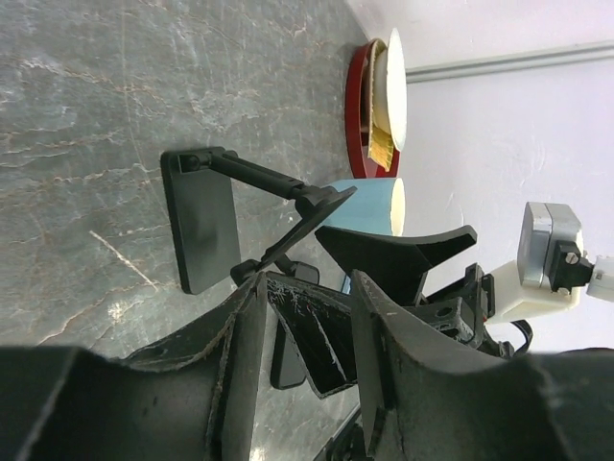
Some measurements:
**Give the 3D distance separating the spot at (x=296, y=64) and the spot at (x=316, y=198).
A. 274 mm B. 511 mm**
A

**Between the spot at (x=24, y=135) and the spot at (x=386, y=69), which is further from where the shot was taken?
A. the spot at (x=24, y=135) B. the spot at (x=386, y=69)**
B

**Looking at this photo, is the spot at (x=559, y=126) farther from the camera than the spot at (x=57, y=296)?
A. Yes B. No**
A

**Which is the more distant of the spot at (x=296, y=64) and the spot at (x=84, y=206)?
A. the spot at (x=296, y=64) B. the spot at (x=84, y=206)**
A

**Find the depth of the spot at (x=316, y=198).
A. 254 mm B. 358 mm**
A

